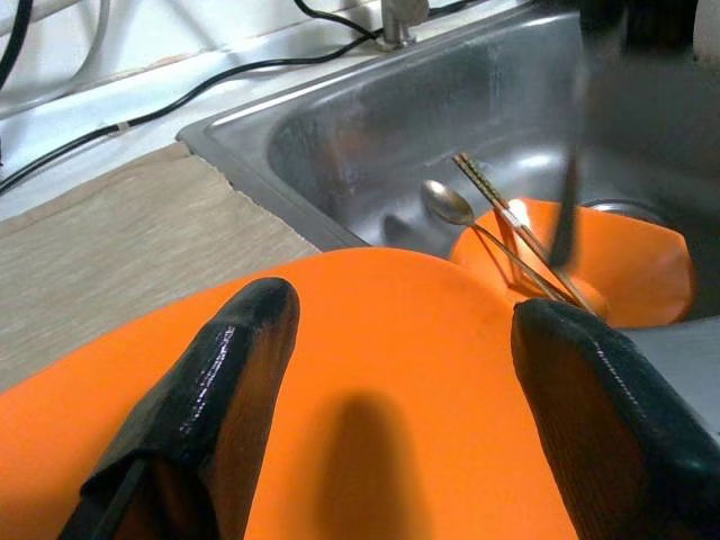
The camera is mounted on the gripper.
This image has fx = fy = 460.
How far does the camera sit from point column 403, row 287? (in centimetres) The camera sees point column 403, row 287 at a depth of 17.2 cm.
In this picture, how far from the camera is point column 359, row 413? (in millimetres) Point column 359, row 413 is at a depth of 148 mm.
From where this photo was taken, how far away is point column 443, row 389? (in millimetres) Point column 443, row 389 lies at roughly 145 mm from the camera.
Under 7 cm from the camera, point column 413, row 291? no
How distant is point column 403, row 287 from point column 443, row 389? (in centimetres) The estimated distance from point column 403, row 287 to point column 443, row 389 is 4.3 cm.
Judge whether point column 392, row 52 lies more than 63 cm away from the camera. no
